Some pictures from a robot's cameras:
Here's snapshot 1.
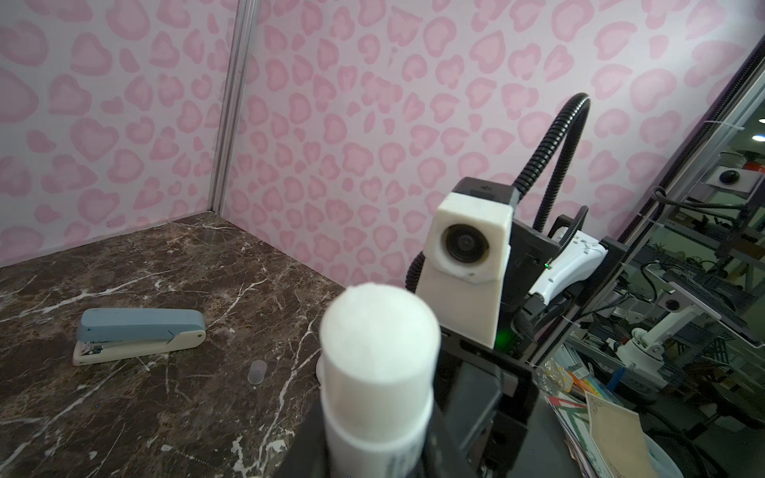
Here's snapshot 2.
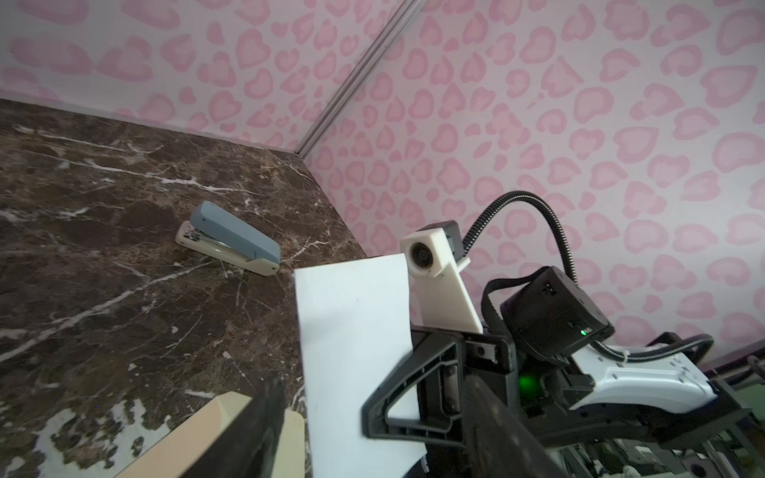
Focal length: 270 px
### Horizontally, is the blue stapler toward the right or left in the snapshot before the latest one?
Left

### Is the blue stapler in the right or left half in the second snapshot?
Left

